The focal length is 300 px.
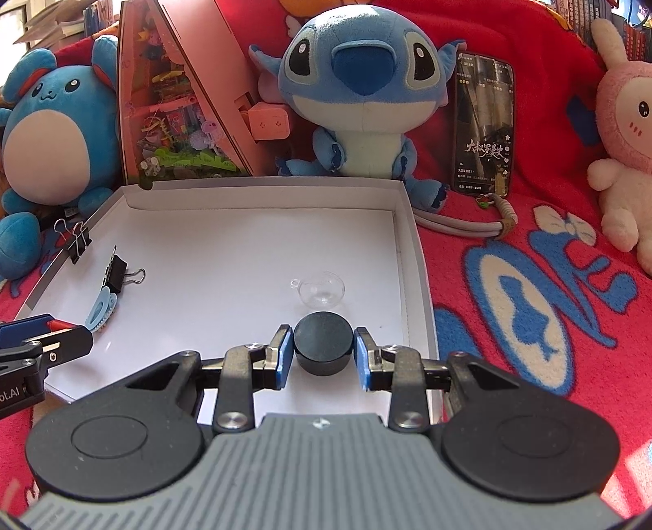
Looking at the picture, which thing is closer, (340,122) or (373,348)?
(373,348)

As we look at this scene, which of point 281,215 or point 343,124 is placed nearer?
point 343,124

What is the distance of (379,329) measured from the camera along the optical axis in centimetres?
18.6

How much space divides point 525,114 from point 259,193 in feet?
1.016

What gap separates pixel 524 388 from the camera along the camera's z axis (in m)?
0.059

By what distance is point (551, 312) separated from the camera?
18.1cm

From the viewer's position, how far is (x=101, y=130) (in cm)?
24.7

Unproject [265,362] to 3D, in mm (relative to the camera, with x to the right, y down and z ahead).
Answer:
(-20, 35, 100)

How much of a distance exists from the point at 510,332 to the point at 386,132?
185mm

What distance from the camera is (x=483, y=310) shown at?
0.189 m

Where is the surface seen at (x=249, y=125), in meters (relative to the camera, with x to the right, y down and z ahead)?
(-0.071, -0.130, 0.269)

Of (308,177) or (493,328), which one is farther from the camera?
(308,177)

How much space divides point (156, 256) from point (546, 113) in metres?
0.446

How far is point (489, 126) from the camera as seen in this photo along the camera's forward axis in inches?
10.77

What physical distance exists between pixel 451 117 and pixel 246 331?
285 mm

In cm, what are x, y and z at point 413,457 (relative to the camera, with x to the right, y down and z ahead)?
(1.7, 3.6, 4.5)

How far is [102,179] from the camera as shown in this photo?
0.281 meters

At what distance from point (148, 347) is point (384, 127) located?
0.800 ft

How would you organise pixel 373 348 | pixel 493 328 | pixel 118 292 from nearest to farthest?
pixel 373 348 → pixel 493 328 → pixel 118 292

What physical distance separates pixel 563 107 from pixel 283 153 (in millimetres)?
352

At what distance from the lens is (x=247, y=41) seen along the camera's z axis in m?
0.266

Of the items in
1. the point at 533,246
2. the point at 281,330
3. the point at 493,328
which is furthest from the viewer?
the point at 533,246

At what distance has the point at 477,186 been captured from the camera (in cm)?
30.0
